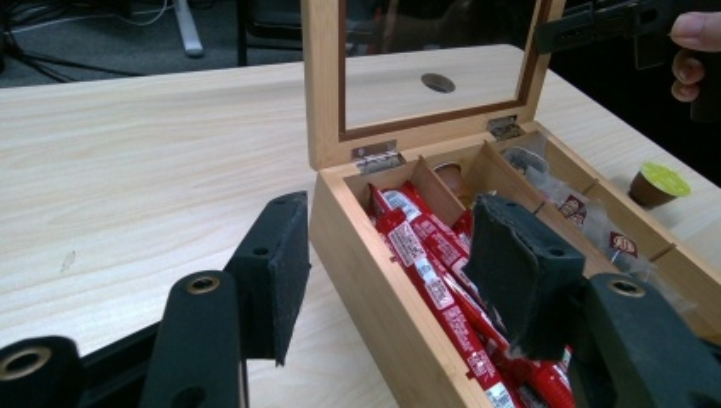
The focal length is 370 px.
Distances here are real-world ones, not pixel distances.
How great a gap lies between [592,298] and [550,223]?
0.226 meters

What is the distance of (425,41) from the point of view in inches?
10.06

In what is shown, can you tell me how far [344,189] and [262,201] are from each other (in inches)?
4.13

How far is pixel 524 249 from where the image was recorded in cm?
7.8

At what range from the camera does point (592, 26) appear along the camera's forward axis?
274 mm

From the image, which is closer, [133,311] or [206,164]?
[133,311]

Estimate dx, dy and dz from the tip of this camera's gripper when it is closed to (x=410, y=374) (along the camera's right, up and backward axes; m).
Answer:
(0.018, -0.088, -0.091)

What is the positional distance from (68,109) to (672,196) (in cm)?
60.5

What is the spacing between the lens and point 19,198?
0.271 meters

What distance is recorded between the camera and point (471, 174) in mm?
319

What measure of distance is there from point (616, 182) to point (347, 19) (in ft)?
1.294

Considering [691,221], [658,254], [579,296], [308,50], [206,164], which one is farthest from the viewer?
[691,221]

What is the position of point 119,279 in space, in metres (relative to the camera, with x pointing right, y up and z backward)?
(-0.162, -0.051, -0.246)

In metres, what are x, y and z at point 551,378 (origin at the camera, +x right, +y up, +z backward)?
(0.095, -0.087, -0.183)

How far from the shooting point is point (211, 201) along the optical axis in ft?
0.997

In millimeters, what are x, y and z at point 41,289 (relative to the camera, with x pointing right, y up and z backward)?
(-202, -54, -232)

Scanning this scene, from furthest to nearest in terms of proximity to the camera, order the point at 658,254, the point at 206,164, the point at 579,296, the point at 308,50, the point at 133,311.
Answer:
the point at 206,164 > the point at 658,254 > the point at 133,311 > the point at 308,50 > the point at 579,296

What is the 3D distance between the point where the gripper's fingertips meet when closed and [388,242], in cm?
11.1

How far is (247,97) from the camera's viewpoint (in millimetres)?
406

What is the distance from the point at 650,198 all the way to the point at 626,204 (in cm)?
15.4

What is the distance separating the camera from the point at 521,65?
32.0 centimetres

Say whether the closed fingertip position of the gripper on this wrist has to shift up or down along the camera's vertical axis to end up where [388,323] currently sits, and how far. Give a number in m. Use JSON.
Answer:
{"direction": "down", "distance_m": 0.062}

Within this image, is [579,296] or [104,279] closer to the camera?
[579,296]

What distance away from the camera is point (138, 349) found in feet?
0.211

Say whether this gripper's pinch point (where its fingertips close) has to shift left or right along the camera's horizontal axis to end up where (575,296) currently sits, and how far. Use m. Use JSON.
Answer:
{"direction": "right", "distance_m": 0.034}

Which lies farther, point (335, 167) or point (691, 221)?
point (691, 221)

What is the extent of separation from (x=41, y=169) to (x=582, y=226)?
43.2 cm
